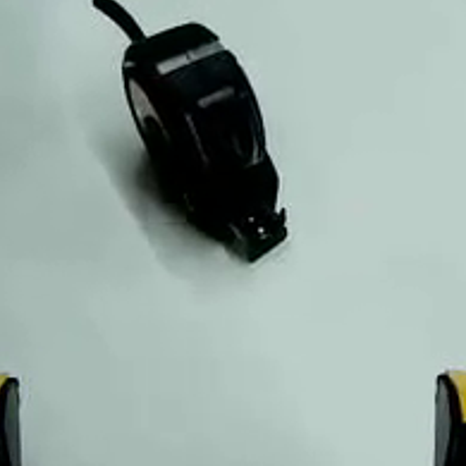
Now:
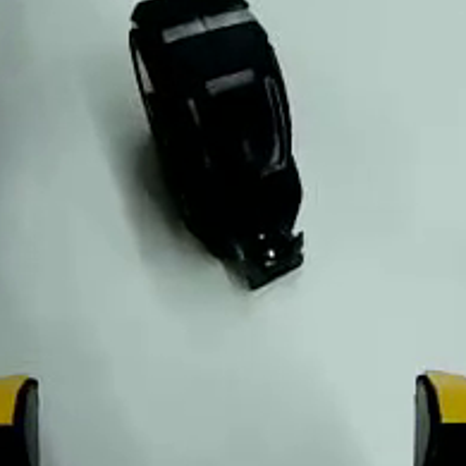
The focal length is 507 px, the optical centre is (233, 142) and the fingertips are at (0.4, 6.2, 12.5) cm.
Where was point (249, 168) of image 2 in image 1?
[238, 161]
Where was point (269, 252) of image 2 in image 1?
[259, 230]
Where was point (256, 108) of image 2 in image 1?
[239, 115]
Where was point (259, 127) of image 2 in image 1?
[242, 129]
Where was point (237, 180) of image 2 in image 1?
[228, 172]
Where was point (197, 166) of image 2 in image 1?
[196, 166]
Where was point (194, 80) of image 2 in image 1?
[188, 100]
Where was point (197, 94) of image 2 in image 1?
[191, 110]
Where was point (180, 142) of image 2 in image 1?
[180, 149]
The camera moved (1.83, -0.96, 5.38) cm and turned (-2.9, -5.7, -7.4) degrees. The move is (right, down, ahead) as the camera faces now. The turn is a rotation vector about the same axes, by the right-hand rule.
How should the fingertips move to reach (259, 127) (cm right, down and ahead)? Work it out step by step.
Same point in image 1: (242, 129)
Lens distortion: small
Without the rotation = (242, 129) rotated by (2.9, 5.7, 7.4) degrees = (296, 108)
Parallax in x = 296 - 259 = 37 px
Pixels from centre = 296 - 233 = 63 px
Depth = (focal length · move right - pixels from centre · move ahead) / parallax = (507 · 1.83 - 63 · 5.38) / 37 = (927.81 - 338.94) / 37 = 588.87 / 37 = 15.9 cm
Right of the camera = (x - centre x) · depth / focal length = (259 - 233) · 15.9 / 507 = 0.8 cm
Down from the camera = (y - centre y) · depth / focal length = (127 - 142) · 15.9 / 507 = -0.5 cm
From the fingertips = (right, down, depth) - fingertips = (0.8, -0.5, 15.9) - (0.4, 6.2, 12.5) = (0.4, -6.7, 3.4) cm
If I closed now, would that point be between the fingertips? no
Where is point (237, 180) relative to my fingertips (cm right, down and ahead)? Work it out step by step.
Same point in image 1: (228, 172)
Lens distortion: small
Without the rotation = (228, 172) rotated by (2.9, 5.7, 7.4) degrees = (276, 149)
Parallax in x = 276 - 237 = 39 px
Pixels from centre = 276 - 233 = 43 px
Depth = (focal length · move right - pixels from centre · move ahead) / parallax = (507 · 1.83 - 43 · 5.38) / 39 = (927.81 - 231.34) / 39 = 696.47 / 39 = 17.9 cm
Right of the camera = (x - centre x) · depth / focal length = (237 - 233) · 17.9 / 507 = 0.1 cm
Down from the camera = (y - centre y) · depth / focal length = (180 - 142) · 17.9 / 507 = 1.3 cm
From the fingertips = (right, down, depth) - fingertips = (0.1, 1.3, 17.9) - (0.4, 6.2, 12.5) = (-0.3, -4.9, 5.4) cm
If I closed now, would that point be between the fingertips? no
